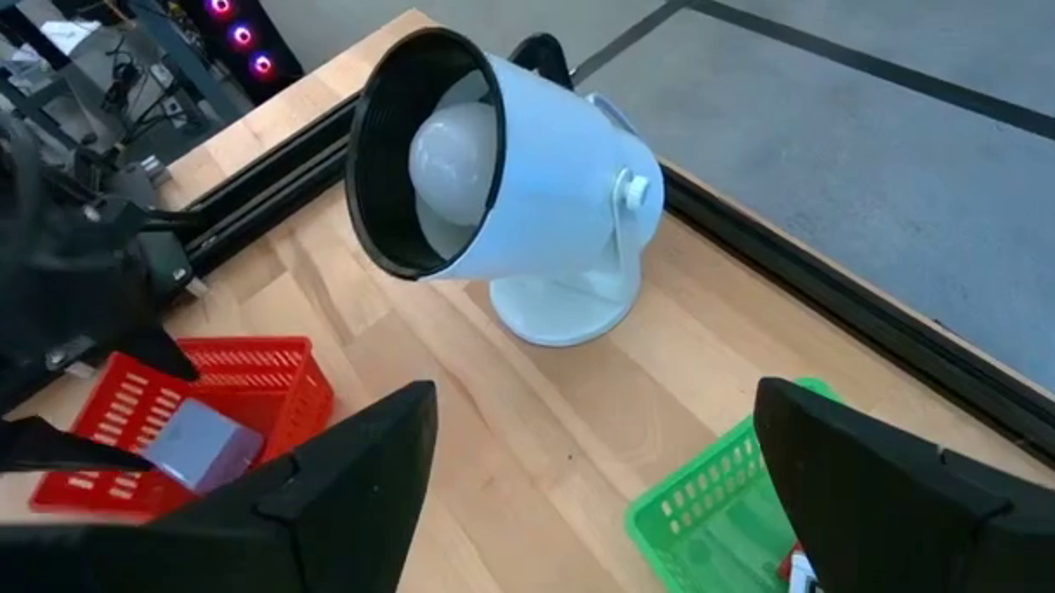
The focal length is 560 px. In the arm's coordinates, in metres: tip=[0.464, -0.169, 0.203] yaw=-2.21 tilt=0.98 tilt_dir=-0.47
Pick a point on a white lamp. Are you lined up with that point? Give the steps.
White lamp: pixel (507, 182)
Going straight down, the gripper lands at: (667, 561)
Gap right in the picture ≈ -0.039 m
Gap up in the picture ≈ 0.120 m
Picture right, in the arm's axes = (cos(yaw), sin(yaw)) = (cos(-2.21), sin(-2.21)) = (-0.597, -0.803)
Picture up, in the arm's axes = (-sin(yaw), cos(yaw)) = (0.803, -0.597)
Move = gap right × picture right + gap up × picture up = -0.039 × (-0.597, -0.803) + 0.120 × (0.803, -0.597) = (0.120, -0.040) m
Goal = tip + move = (0.464, -0.169) + (0.120, -0.040) = (0.584, -0.209) m
Length of the move = √(0.120² + (-0.040)²) = 0.126 m
Lined up (within 0.02 m)? 0.126 ≥ 0.02, so no
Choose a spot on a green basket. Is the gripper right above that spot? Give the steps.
Green basket: pixel (708, 526)
Going straight down, the gripper lands at: (667, 561)
Gap right in the picture ≈ 0.020 m
Gap up in the picture ≈ 0.025 m
Picture right, in the arm's axes = (cos(yaw), sin(yaw)) = (cos(-2.21), sin(-2.21)) = (-0.597, -0.803)
Picture up, in the arm's axes = (-sin(yaw), cos(yaw)) = (0.803, -0.597)
Move = gap right × picture right + gap up × picture up = 0.020 × (-0.597, -0.803) + 0.025 × (0.803, -0.597) = (0.008, -0.031) m
Goal = tip + move = (0.464, -0.169) + (0.008, -0.031) = (0.472, -0.200) m
Length of the move = √(0.008² + (-0.031)²) = 0.032 m
Lined up (within 0.02 m)? 0.032 ≥ 0.02, so no
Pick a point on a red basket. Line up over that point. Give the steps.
Red basket: pixel (261, 384)
Going straight down, the gripper lands at: (667, 561)
Gap right in the picture ≈ -0.267 m
Gap up in the picture ≈ 0.133 m
Picture right, in the arm's axes = (cos(yaw), sin(yaw)) = (cos(-2.21), sin(-2.21)) = (-0.597, -0.803)
Picture up, in the arm's axes = (-sin(yaw), cos(yaw)) = (0.803, -0.597)
Move = gap right × picture right + gap up × picture up = -0.267 × (-0.597, -0.803) + 0.133 × (0.803, -0.597) = (0.266, 0.135) m
Goal = tip + move = (0.464, -0.169) + (0.266, 0.135) = (0.730, -0.034) m
Length of the move = √(0.266² + 0.135²) = 0.298 m
Lined up to begin with (within 0.02 m)? 0.298 ≥ 0.02, so no
